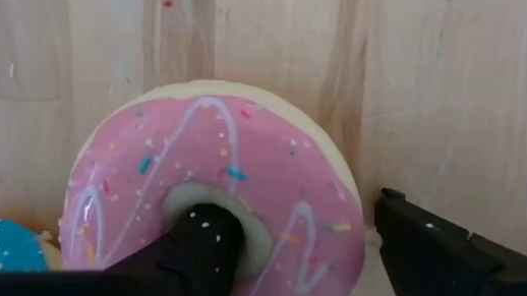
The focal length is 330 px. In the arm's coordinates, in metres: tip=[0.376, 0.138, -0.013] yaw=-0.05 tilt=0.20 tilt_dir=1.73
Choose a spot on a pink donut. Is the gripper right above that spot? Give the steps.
Pink donut: pixel (284, 187)
Spot straight below the gripper: (307, 203)
Gap right in the picture ≈ -0.007 m
Gap up in the picture ≈ 0.014 m
Picture right, in the arm's axes = (cos(yaw), sin(yaw)) = (cos(-0.05), sin(-0.05)) = (0.999, -0.050)
Picture up, in the arm's axes = (-sin(yaw), cos(yaw)) = (0.050, 0.999)
Move = gap right × picture right + gap up × picture up = -0.007 × (0.999, -0.050) + 0.014 × (0.050, 0.999) = (-0.006, 0.014) m
Goal = tip + move = (0.376, 0.138) + (-0.006, 0.014) = (0.370, 0.152) m
Length of the move = √((-0.006)² + 0.014²) = 0.015 m
Lined up (within 0.02 m)? 0.015 < 0.02, so yes
